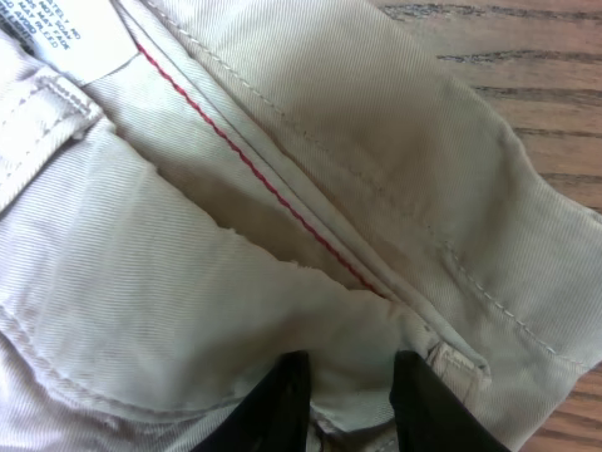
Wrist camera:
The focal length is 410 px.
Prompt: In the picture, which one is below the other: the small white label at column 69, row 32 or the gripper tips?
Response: The gripper tips appear below the small white label at column 69, row 32 in the picture.

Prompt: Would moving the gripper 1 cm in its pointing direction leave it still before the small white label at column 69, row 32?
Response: Yes

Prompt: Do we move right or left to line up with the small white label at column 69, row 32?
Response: Pretty sure it's left.

